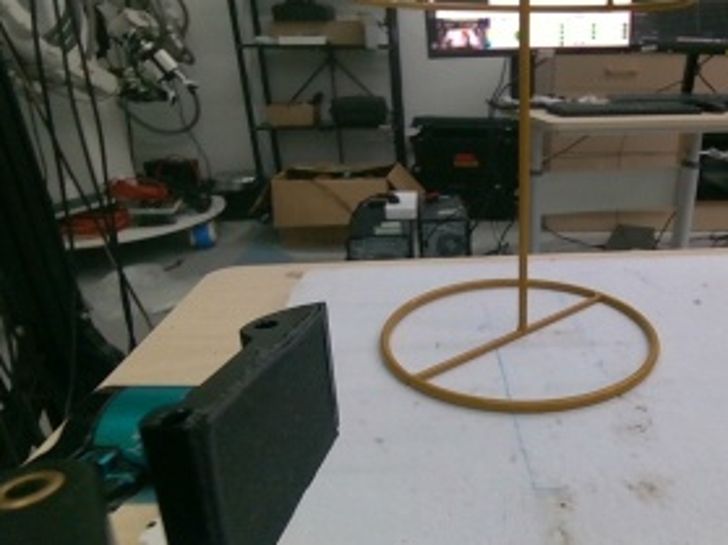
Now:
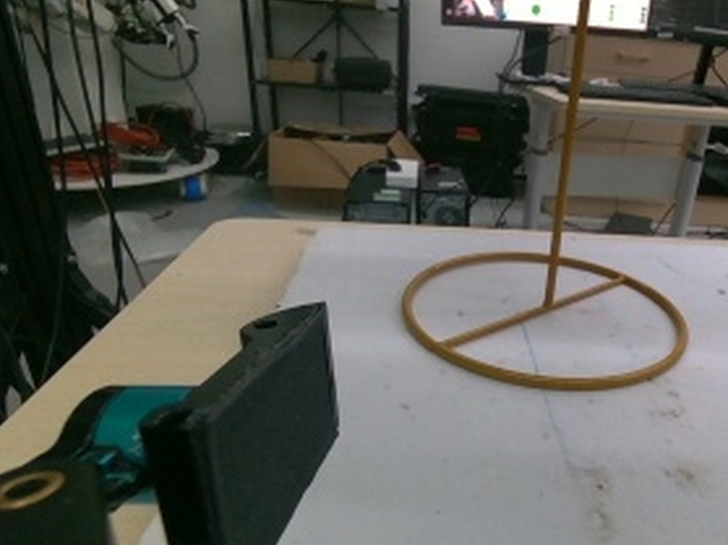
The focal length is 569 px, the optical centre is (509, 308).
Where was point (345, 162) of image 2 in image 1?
[347, 199]
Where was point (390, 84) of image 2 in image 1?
[385, 119]
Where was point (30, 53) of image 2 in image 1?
[33, 120]
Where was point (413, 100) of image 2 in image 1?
[410, 132]
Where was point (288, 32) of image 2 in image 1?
[284, 78]
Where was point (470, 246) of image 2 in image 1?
[451, 277]
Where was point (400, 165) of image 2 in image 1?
[398, 197]
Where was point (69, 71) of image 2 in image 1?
[71, 135]
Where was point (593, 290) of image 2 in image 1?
[568, 311]
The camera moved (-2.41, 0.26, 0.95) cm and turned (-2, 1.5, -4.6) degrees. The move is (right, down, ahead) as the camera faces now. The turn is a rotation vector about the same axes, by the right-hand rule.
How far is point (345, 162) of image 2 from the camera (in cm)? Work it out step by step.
Match in image 1: (347, 199)
Lens distortion: small
Corrected for the turn = (347, 199) rotated by (2, -1.5, 4.6) degrees = (340, 164)
Disparity in x = 340 - 345 = -5 px, too small to triangulate
Estimated depth ~ 246.0 cm
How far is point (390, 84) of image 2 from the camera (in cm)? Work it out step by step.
Match in image 1: (385, 119)
Lens distortion: small
Corrected for the turn = (385, 119) rotated by (2, -1.5, 4.6) degrees = (384, 85)
Disparity in x = 384 - 390 = -6 px, too small to triangulate
Estimated depth ~ 289.5 cm
